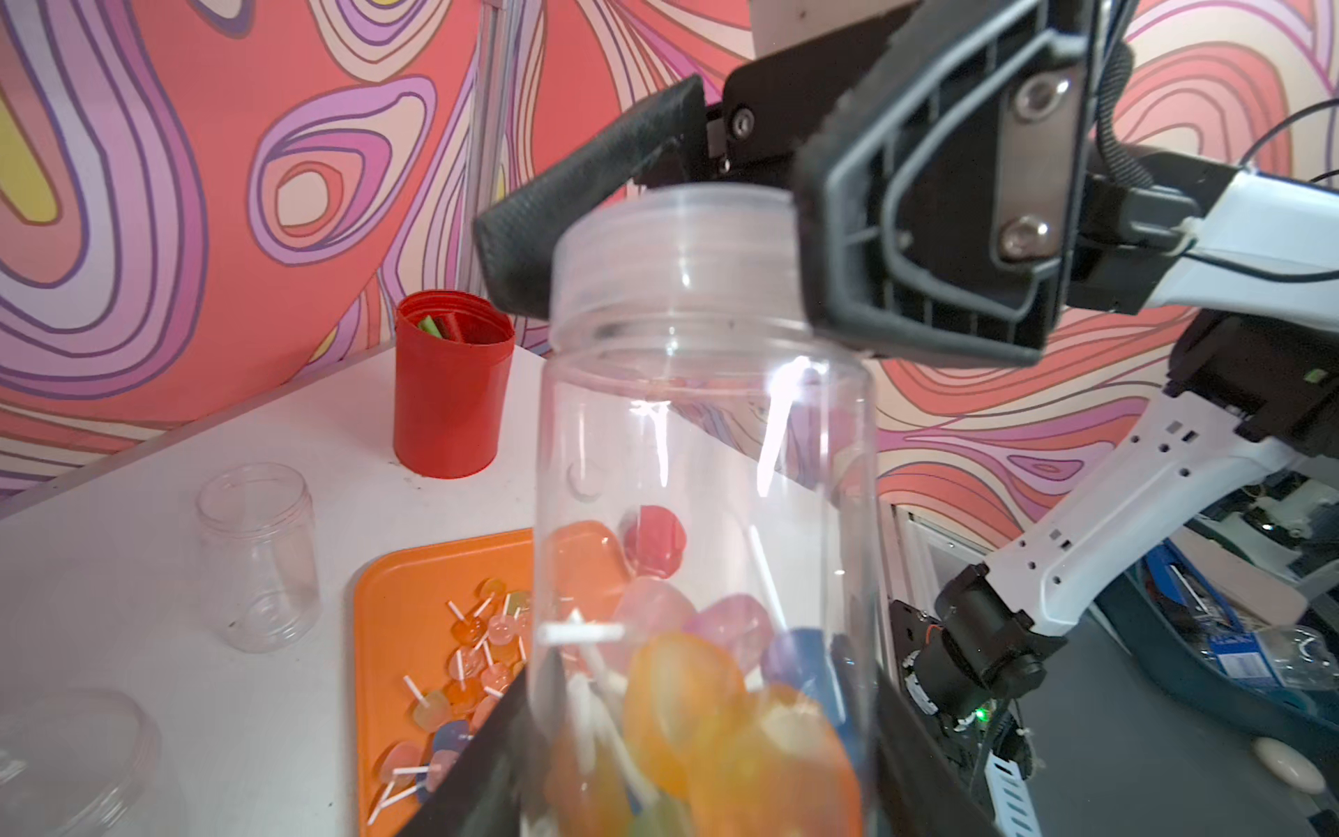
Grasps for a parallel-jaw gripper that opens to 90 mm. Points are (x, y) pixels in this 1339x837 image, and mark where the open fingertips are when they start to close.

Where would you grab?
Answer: [[174, 548], [332, 511]]

